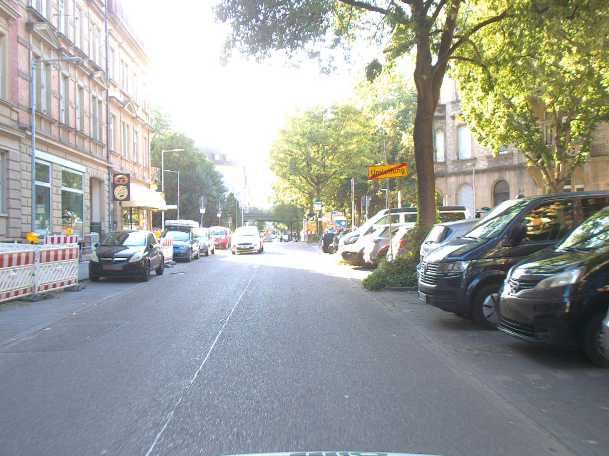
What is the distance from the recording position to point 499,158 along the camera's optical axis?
37696 mm

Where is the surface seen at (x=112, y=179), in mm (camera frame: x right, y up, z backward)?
(-10421, 2536, -33388)

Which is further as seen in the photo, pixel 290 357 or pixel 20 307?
pixel 20 307

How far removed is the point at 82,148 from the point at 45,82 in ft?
13.6

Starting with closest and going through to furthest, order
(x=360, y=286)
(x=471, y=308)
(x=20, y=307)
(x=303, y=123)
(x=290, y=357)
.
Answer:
(x=290, y=357)
(x=471, y=308)
(x=20, y=307)
(x=360, y=286)
(x=303, y=123)

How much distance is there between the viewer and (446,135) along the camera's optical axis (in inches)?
1616

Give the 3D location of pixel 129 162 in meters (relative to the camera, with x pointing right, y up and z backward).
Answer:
(-10.51, 3.74, -36.94)

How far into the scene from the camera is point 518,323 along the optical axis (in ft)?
24.3

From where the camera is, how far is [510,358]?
7.19 m

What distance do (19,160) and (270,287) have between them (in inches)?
453

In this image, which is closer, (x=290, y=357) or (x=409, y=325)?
(x=290, y=357)

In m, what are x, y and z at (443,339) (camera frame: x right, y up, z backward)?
(1.92, -1.47, -8.46)

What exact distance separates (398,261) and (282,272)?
620 centimetres

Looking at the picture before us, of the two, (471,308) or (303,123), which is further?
(303,123)

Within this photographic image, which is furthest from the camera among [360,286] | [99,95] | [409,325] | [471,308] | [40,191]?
[99,95]

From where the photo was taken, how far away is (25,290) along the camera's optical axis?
1316 centimetres

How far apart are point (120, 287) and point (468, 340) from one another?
35.8 ft

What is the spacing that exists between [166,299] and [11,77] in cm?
1218

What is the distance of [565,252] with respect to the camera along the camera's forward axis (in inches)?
291

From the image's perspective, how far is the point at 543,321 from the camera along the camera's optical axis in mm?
6788

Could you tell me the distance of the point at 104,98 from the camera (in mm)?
32152

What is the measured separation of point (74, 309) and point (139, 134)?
95.9 ft

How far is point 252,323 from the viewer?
32.4ft
